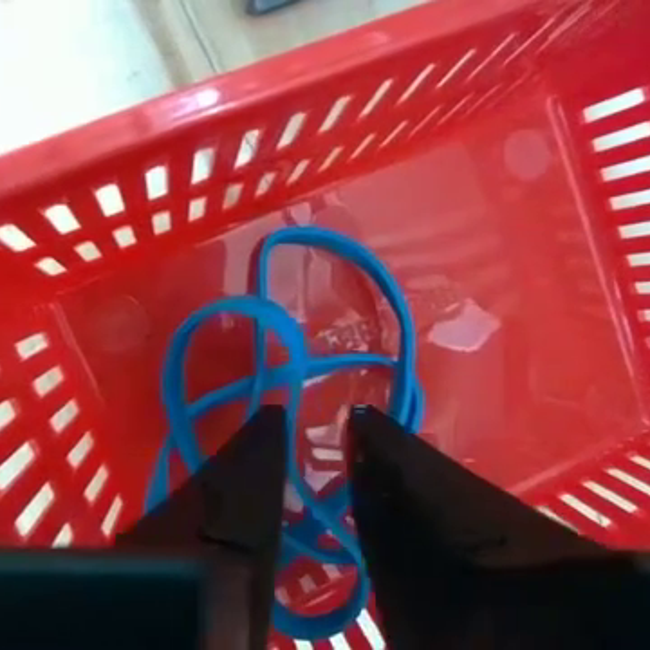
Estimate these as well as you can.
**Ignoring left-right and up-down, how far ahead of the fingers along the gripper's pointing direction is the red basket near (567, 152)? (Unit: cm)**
4.9

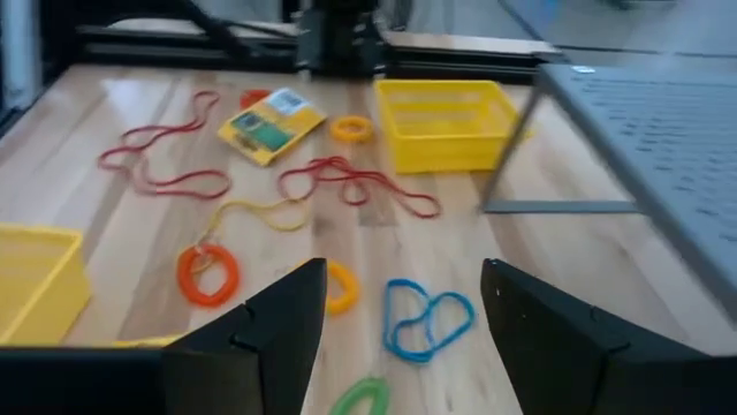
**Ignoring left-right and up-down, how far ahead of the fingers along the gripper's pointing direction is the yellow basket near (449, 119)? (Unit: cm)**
39.7

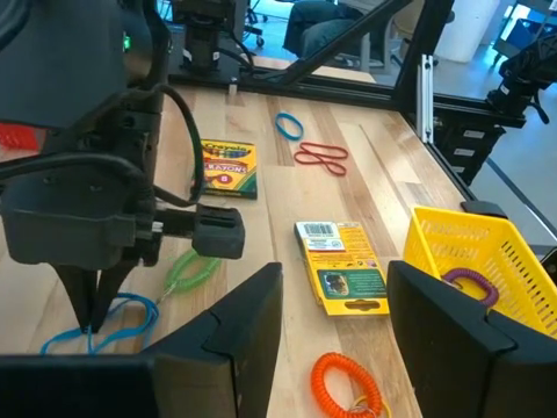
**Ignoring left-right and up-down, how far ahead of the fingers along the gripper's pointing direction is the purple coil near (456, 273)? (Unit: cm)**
23.6

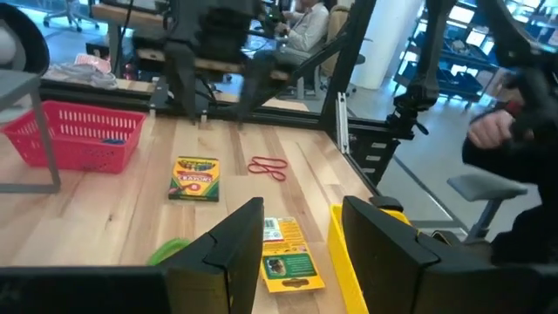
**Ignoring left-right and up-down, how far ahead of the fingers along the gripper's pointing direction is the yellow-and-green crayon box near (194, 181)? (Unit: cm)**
29.9

